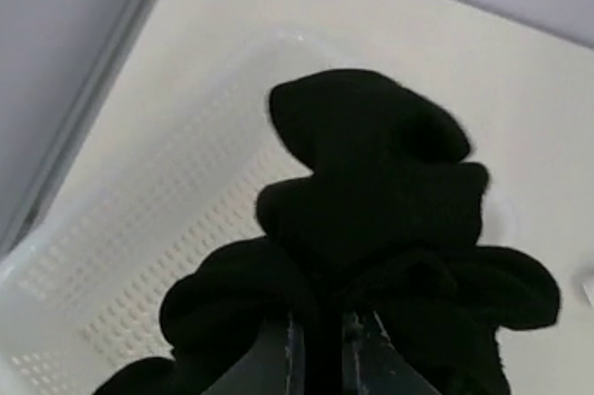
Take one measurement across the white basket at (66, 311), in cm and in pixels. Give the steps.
Physical size ≈ 35.1 cm
Edge pixels: (0, 392), (338, 54)
Size in pixels = √((338 - 0)² + (392 - 54)²) = 478 px
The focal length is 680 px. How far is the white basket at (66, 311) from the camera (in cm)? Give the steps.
Depth = focal length · physical size / size in pixels = 680 · 35.1 / 478 = 49.9 cm
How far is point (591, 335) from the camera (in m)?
0.601
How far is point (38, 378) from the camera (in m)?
0.473
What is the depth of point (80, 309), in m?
0.555
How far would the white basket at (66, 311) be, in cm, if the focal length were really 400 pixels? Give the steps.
Depth = focal length · physical size / size in pixels = 400 · 35.1 / 478 = 29.4 cm
